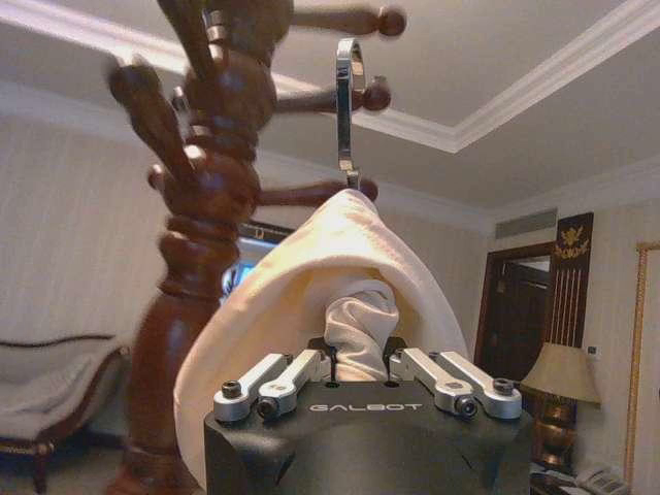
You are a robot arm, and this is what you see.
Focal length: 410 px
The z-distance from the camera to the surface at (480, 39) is 1.91 meters.
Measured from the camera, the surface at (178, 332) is 0.33 meters away.
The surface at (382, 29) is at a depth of 0.40 meters.
